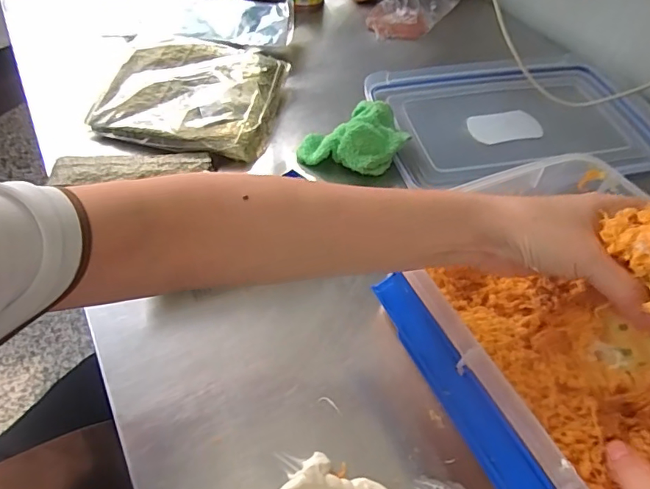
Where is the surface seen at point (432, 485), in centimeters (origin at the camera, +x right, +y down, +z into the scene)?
(8.2, 18.6, 38.3)

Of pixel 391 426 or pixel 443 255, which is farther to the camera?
pixel 391 426

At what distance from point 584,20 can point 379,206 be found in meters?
0.724

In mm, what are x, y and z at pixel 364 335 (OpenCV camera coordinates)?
(36, 86, 466)

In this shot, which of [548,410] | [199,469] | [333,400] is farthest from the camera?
[333,400]

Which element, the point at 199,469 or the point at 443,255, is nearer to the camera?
the point at 443,255

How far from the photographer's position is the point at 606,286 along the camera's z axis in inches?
11.95

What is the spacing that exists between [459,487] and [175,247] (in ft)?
0.928

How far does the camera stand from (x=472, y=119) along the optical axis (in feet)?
2.273

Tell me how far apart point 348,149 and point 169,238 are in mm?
341

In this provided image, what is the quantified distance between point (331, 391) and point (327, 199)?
0.190 meters

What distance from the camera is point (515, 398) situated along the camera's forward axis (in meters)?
0.316

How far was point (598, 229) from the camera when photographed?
316 millimetres

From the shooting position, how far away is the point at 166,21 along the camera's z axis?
45.22 inches

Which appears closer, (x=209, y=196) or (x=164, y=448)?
(x=209, y=196)

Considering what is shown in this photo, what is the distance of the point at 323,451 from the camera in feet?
1.284

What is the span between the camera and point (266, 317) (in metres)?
0.467

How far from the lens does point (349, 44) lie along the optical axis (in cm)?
89.1

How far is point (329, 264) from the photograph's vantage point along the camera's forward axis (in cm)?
33.3

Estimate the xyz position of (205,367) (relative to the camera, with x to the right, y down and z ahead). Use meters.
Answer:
(-0.107, 0.109, 0.431)

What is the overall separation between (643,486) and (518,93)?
57.7cm

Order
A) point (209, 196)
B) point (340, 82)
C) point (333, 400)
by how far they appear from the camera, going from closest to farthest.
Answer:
point (209, 196), point (333, 400), point (340, 82)

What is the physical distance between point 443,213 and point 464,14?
2.268ft
